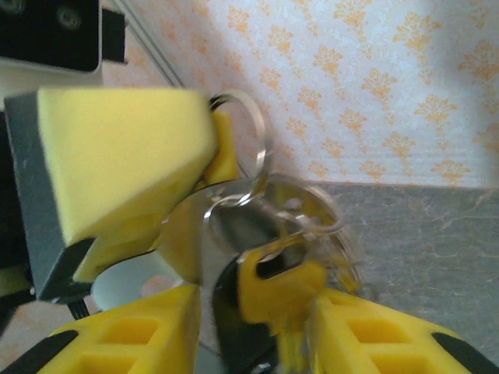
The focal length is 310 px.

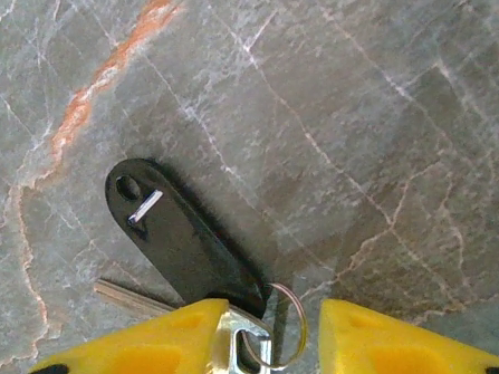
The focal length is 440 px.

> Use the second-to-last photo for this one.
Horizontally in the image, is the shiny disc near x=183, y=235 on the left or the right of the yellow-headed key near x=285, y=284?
left
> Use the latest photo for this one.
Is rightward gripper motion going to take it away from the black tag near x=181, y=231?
yes
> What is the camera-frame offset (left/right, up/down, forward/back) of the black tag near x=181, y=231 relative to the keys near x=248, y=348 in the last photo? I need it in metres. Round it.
0.01 m to the left; 0.03 m up; 0.00 m back
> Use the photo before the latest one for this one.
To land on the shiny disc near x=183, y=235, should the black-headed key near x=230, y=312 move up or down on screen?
up
